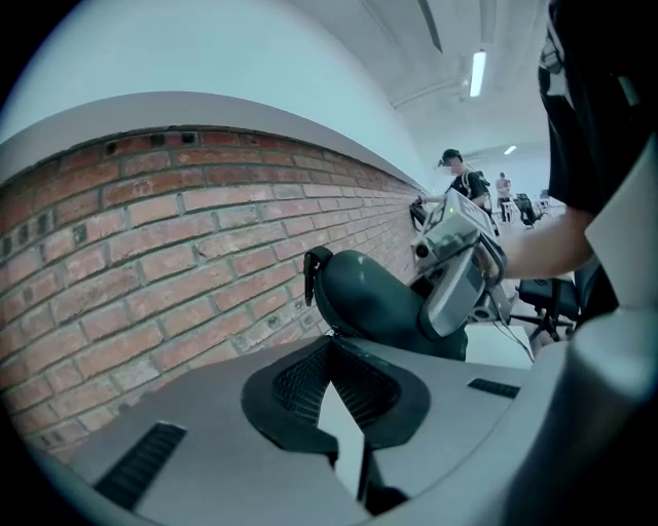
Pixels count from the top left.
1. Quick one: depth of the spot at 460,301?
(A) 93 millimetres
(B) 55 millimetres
(A)
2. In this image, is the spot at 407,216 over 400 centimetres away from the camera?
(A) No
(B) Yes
(A)
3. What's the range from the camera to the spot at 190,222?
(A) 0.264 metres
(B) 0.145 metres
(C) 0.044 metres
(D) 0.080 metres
(A)
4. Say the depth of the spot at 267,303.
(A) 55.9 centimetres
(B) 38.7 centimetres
(B)
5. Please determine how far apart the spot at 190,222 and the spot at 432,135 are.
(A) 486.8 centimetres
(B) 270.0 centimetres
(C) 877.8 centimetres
(A)
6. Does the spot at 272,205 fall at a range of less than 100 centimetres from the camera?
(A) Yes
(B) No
(A)
